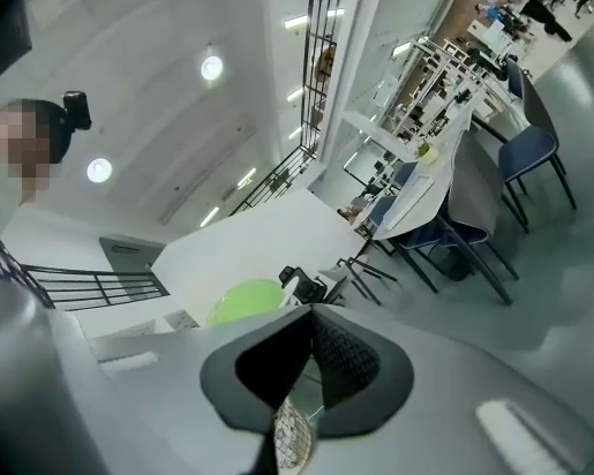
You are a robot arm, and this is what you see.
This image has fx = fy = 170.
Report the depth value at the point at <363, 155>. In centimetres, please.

about 632.3 centimetres

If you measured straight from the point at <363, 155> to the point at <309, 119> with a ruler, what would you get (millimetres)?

about 2949 millimetres

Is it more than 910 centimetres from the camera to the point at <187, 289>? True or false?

false

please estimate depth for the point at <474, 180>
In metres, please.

about 0.472 metres

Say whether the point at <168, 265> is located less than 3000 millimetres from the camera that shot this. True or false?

false

